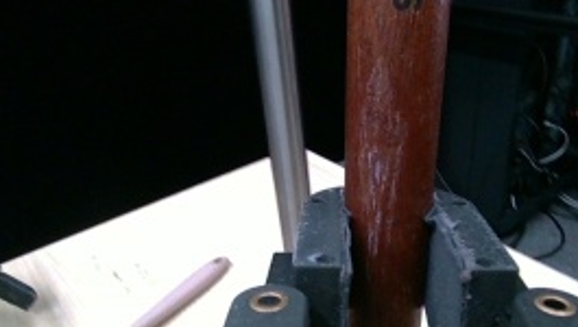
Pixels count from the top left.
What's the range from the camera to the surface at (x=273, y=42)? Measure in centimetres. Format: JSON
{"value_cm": 21.4}
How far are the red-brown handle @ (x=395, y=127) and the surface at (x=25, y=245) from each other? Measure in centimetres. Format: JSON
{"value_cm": 123.9}
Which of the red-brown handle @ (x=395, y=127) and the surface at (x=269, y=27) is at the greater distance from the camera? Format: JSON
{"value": "surface at (x=269, y=27)"}
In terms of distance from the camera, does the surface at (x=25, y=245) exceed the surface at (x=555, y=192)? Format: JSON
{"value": false}
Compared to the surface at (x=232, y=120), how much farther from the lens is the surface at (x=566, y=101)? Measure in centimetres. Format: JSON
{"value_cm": 25.3}
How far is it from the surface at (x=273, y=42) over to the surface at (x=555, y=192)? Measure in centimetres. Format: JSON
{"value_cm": 175.4}
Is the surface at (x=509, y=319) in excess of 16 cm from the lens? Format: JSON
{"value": false}
